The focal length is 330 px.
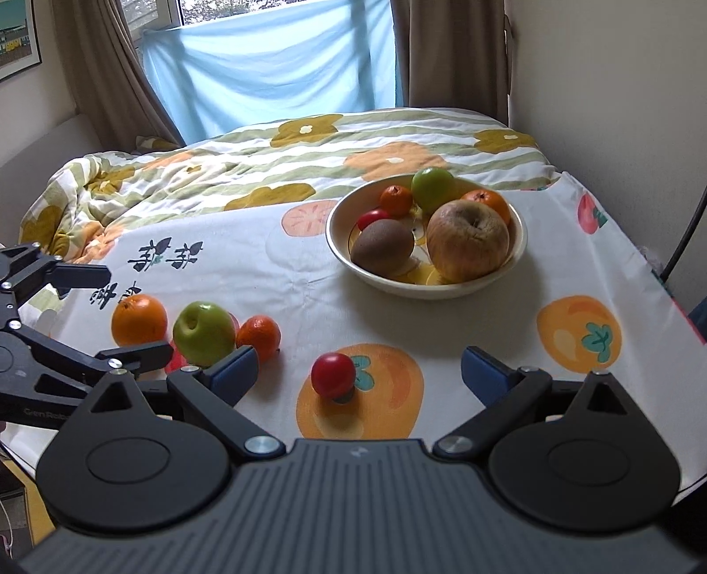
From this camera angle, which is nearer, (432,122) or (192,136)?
(432,122)

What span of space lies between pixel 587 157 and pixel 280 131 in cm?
112.8

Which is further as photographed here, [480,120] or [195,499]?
[480,120]

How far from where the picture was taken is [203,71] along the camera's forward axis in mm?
1327

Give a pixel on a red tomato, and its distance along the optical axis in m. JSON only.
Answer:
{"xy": [333, 375], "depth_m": 0.215}

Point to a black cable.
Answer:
(685, 238)

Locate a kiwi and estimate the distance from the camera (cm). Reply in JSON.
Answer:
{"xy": [384, 247], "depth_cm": 28.9}

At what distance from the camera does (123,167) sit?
3.733 feet

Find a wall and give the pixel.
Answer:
(619, 78)

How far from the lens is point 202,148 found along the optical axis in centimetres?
115.4

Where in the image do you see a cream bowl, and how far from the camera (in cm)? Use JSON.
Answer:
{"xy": [518, 247], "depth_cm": 27.1}

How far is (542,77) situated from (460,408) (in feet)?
4.173

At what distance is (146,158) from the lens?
3.940 feet

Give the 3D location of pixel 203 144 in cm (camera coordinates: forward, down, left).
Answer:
(126.4, -55.7, 67.9)

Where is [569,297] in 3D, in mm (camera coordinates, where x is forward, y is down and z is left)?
(262, 25, -199)

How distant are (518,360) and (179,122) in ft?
6.228

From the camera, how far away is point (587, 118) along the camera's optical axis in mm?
769

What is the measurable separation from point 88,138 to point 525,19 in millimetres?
2128

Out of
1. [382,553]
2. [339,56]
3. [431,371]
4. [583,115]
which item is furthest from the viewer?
[339,56]

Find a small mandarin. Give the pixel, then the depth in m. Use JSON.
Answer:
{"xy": [258, 336], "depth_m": 0.238}

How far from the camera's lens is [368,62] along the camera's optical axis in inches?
54.47

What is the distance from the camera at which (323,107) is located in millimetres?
1517

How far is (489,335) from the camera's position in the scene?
0.813 ft
